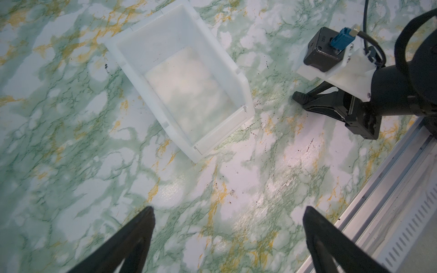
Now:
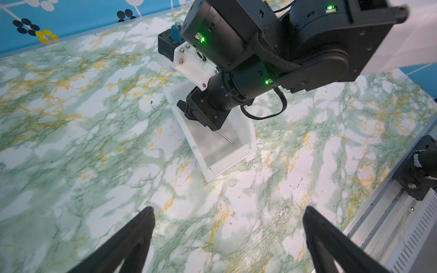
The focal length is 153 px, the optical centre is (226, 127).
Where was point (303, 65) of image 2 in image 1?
moved
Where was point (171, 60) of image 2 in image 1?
moved
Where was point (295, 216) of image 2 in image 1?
[305, 184]
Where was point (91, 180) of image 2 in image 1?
[50, 178]
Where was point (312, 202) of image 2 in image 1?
[325, 165]
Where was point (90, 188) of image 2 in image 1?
[52, 187]
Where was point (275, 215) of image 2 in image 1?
[281, 186]
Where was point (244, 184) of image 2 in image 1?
[242, 156]
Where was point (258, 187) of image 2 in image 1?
[259, 157]
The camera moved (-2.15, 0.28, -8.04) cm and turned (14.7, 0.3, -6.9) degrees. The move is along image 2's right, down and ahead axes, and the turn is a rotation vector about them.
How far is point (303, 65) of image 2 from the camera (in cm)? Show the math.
Same point in image 1: it moved, so can't triangulate
Estimated depth ≈ 13.3 cm
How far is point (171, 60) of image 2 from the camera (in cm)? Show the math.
Same point in image 1: it moved, so can't triangulate
Estimated depth ≈ 22.9 cm
